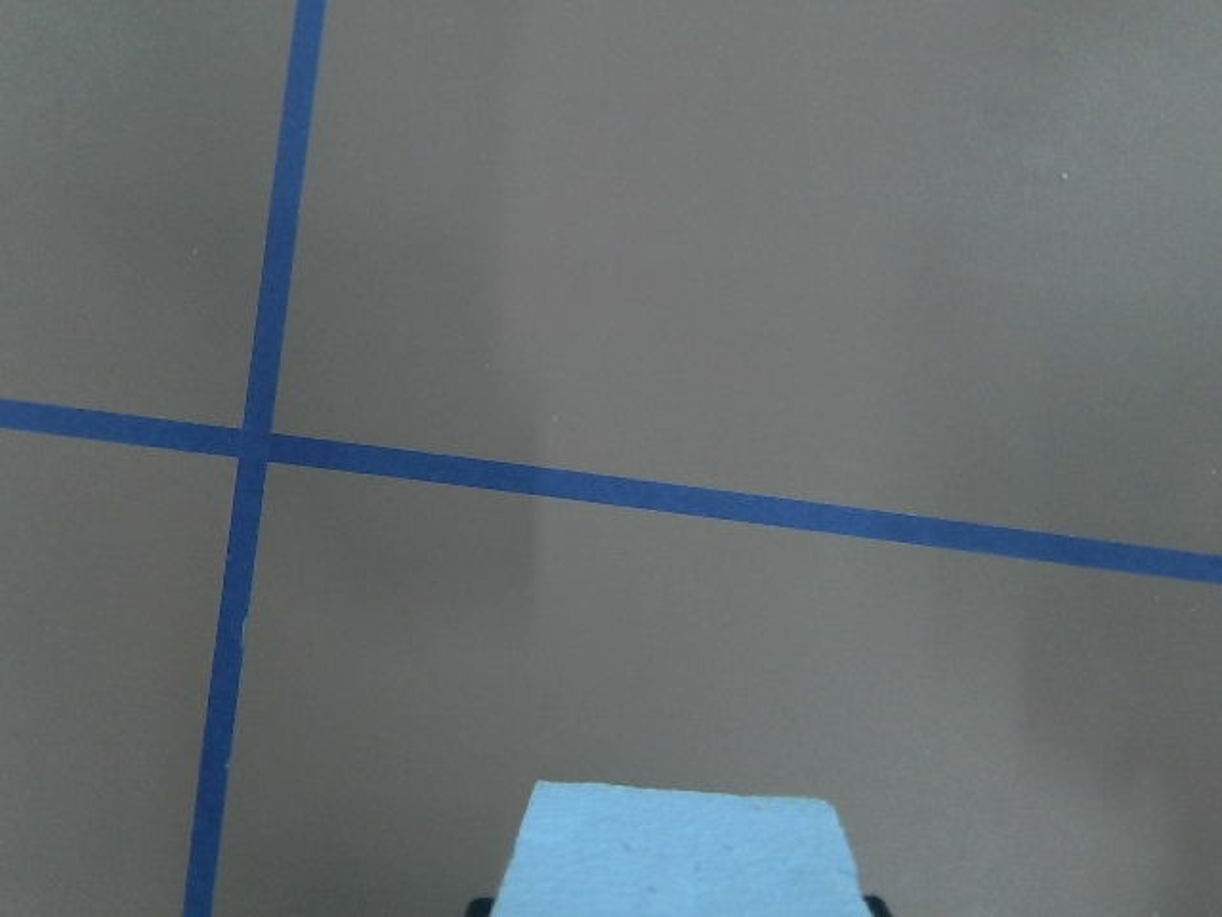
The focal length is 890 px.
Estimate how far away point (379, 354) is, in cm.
30.7
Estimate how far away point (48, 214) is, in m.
0.305
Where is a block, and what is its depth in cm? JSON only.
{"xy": [604, 851], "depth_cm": 14.4}
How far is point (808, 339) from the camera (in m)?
0.310
